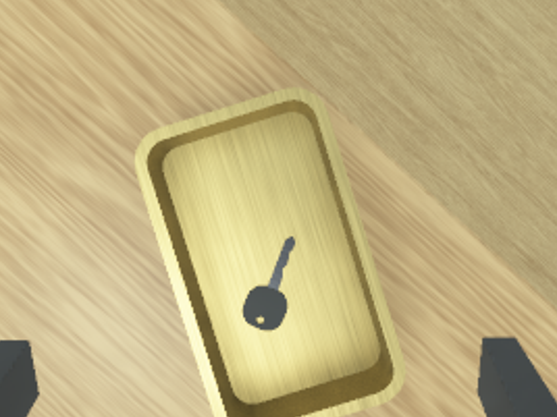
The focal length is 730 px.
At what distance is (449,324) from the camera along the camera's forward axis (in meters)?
0.399

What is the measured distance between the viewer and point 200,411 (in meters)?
0.400

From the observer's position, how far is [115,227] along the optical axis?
0.399 meters

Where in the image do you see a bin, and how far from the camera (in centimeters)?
(237, 245), 39.6 centimeters

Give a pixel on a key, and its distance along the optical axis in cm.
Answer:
[269,295], 39.2 cm

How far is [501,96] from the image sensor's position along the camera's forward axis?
1.230 metres

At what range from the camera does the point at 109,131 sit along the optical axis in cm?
39.8

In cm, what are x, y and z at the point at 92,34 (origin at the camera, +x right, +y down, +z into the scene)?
(-10.1, -9.4, 39.8)

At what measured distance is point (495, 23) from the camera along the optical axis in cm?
122.9

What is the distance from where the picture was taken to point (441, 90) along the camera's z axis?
48.43 inches

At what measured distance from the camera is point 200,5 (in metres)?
0.397
